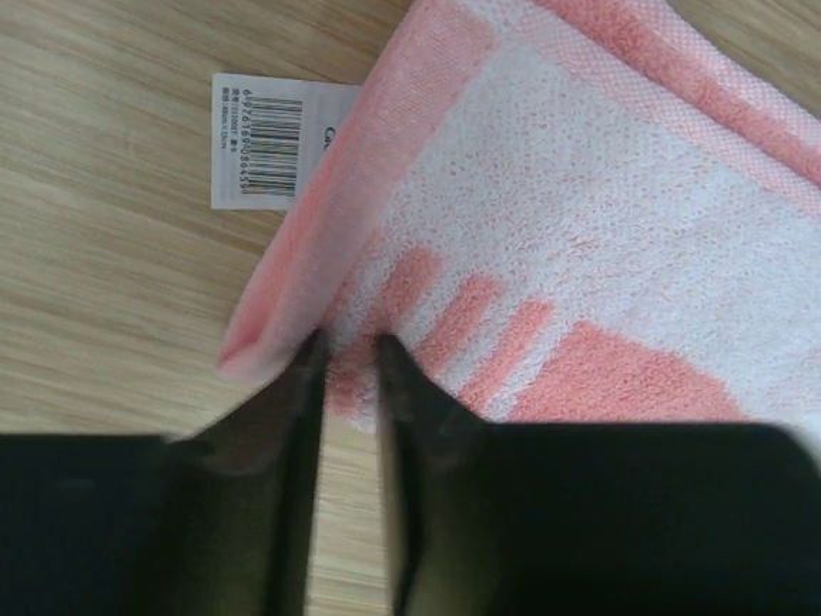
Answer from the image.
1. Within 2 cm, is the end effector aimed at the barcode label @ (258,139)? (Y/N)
N
